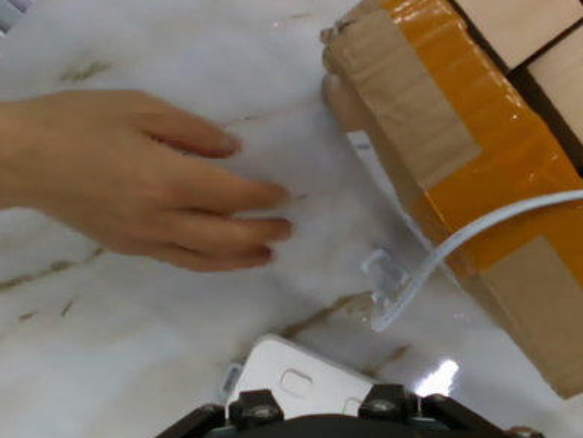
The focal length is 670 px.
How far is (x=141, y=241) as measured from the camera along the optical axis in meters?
0.345

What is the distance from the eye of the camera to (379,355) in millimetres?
441

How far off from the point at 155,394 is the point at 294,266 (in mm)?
121

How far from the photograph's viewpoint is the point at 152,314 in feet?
1.443

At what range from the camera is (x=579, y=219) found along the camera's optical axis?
29.2 cm

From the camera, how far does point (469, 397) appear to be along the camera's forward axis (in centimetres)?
44.2

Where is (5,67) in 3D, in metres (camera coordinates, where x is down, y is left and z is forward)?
(-0.097, 0.183, 0.441)

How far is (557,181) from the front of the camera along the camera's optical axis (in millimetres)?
294

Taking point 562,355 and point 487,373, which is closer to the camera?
point 562,355

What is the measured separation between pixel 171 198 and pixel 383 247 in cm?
16.9

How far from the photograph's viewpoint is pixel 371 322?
1.446ft

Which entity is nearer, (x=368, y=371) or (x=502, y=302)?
(x=502, y=302)

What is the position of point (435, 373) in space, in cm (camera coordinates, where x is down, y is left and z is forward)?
(10.3, -9.6, 44.2)

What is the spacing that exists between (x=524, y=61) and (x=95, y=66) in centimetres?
26.9

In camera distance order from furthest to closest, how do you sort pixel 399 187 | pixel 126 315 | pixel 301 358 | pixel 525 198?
1. pixel 126 315
2. pixel 301 358
3. pixel 399 187
4. pixel 525 198

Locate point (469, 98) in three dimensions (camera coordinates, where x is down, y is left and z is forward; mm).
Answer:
(-55, -81, 303)

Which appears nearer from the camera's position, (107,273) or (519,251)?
(519,251)

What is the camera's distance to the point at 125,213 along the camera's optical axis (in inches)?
12.90

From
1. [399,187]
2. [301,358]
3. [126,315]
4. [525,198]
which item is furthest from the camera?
[126,315]

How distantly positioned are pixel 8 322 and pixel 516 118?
333 millimetres

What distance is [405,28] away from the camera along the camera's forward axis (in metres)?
0.307

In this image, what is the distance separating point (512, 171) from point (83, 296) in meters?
0.281

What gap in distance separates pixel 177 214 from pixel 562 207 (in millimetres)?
183
